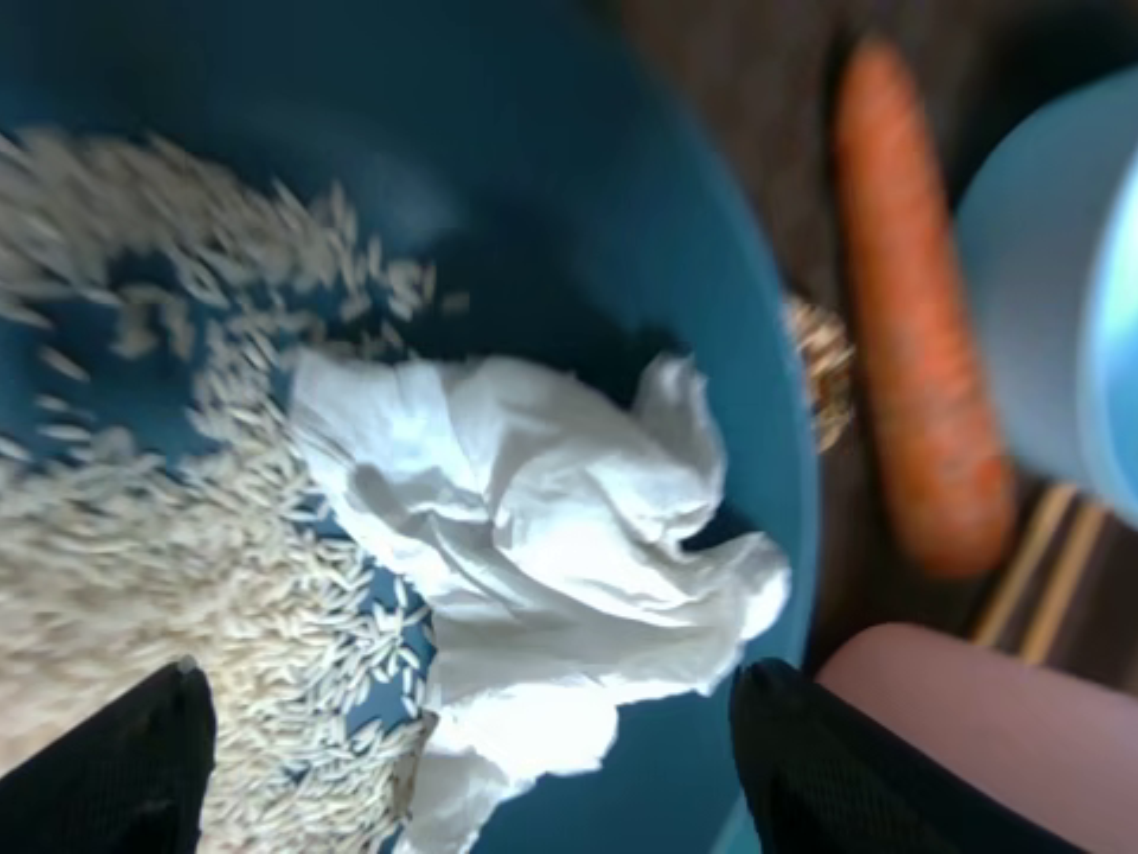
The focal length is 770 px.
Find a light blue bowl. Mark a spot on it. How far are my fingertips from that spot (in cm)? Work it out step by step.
Where the fingertips would meet: at (469, 701), depth ≈ 9.5 cm
Light blue bowl: at (1094, 212), depth ≈ 15.9 cm
Ahead = object depth − fingertip depth = 15.9 − 9.5 = 6.4 cm
Right of the fingertips ≈ 13.0 cm
Down from the fingertips ≈ -7.9 cm
Total distance = √(ahead² + right² + down²) = √(6.4² + 13.0² + (-7.9)²) = 16.5 cm
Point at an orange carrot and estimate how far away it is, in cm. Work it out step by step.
Position in the image: (947, 473)
Opposite edges: (847, 65), (969, 575)
Apparent size = √((969 − 847)² + (575 − 65)²) = 524 px
Physical size ≈ 13.2 cm
Depth = focal length × physical size / apparent size = 770 × 13.2 / 524 = 19.4 cm
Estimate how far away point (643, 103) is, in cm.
10.9
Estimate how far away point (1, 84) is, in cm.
10.5
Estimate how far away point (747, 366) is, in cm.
12.9
